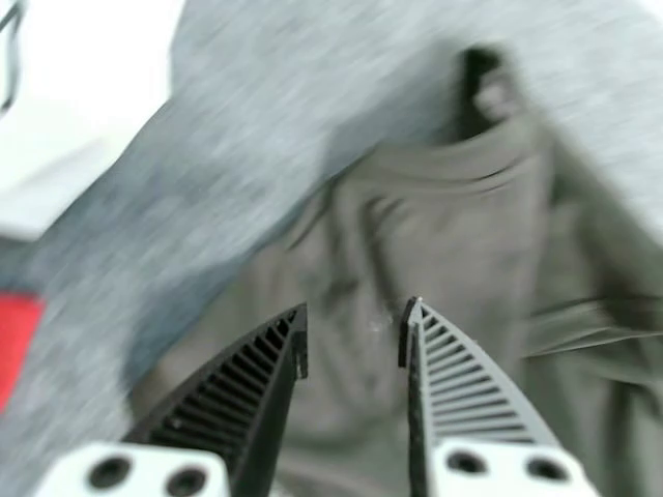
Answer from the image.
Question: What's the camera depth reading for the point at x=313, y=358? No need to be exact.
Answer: Around 20 cm.

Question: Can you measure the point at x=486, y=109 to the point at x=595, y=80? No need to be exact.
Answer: Around 9 cm.

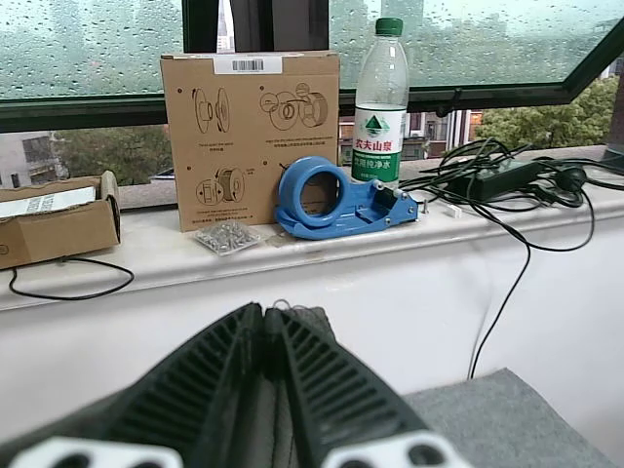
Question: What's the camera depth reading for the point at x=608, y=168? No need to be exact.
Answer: Around 75 cm.

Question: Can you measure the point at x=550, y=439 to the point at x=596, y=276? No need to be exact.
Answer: Around 25 cm.

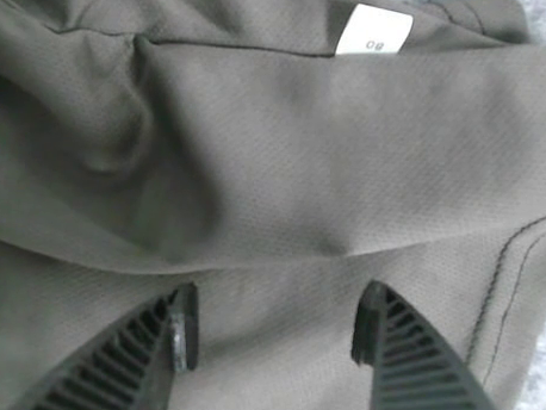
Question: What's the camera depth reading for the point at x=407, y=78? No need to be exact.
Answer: Around 14 cm.

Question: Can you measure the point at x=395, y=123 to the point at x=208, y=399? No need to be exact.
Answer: Around 9 cm.

